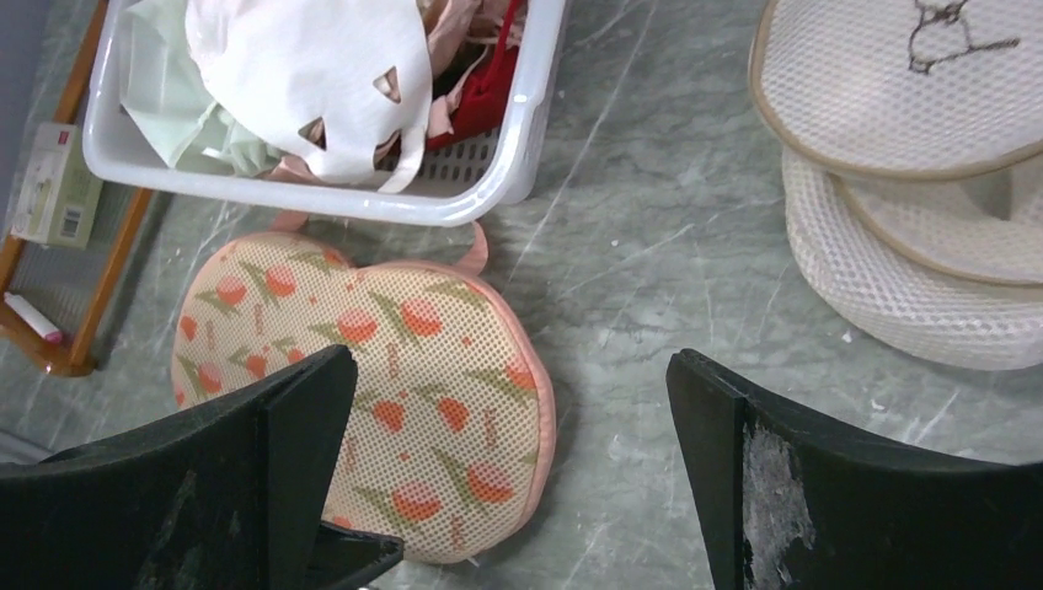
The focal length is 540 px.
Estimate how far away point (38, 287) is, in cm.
54.4
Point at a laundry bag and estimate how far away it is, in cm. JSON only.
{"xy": [447, 448], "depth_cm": 31.2}
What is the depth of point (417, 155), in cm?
31.9
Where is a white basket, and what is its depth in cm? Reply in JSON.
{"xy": [497, 178], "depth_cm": 24.1}
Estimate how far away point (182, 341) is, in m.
0.41
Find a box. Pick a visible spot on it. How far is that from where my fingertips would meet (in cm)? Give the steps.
Where the fingertips would meet: at (510, 359), depth: about 14.9 cm
Box: at (55, 208), depth: about 48.0 cm
Ahead = object depth - fingertip depth = 48.0 - 14.9 = 33.1 cm
Right of the fingertips: about -42.7 cm
Down from the fingertips: about -9.5 cm
Distance = sqrt(ahead^2 + right^2 + down^2) = sqrt(33.1^2 + (-42.7)^2 + (-9.5)^2) = 54.9 cm
